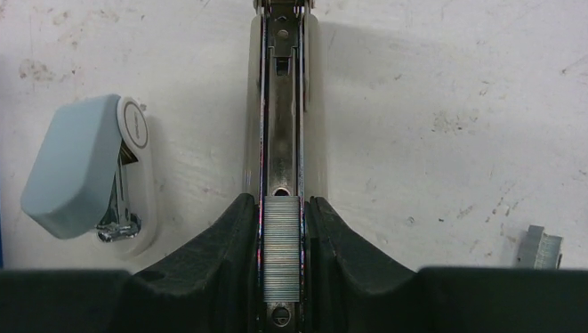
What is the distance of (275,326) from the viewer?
12.3cm

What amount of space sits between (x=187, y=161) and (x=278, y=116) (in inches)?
2.24

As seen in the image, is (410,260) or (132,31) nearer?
(410,260)

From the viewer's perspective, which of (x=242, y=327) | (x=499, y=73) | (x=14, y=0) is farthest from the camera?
(x=14, y=0)

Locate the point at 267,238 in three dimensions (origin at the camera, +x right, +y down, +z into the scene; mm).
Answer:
(-9, 24, 129)

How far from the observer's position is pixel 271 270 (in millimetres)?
127

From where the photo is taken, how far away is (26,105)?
7.51 inches

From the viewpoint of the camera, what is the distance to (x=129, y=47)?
0.193 m

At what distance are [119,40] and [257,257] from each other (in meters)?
0.140

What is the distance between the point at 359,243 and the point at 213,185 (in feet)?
0.296

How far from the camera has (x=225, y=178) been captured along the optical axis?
0.170 meters

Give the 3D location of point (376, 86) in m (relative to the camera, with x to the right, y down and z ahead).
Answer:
(0.037, -0.036, 0.174)

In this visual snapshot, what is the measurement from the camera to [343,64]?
0.178 metres

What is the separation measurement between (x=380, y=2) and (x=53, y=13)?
174mm

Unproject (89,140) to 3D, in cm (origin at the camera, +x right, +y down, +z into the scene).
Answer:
(-7.2, -0.9, 13.5)

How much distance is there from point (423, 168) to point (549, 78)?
0.069 metres

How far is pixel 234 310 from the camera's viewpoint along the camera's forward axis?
3.51 inches

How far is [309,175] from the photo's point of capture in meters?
0.154

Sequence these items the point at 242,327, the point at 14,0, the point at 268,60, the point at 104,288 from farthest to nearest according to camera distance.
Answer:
1. the point at 14,0
2. the point at 268,60
3. the point at 242,327
4. the point at 104,288

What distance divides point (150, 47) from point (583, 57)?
0.201 m

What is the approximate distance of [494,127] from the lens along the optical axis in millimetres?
163

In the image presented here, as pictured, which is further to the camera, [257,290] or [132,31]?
[132,31]

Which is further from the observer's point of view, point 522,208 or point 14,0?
point 14,0
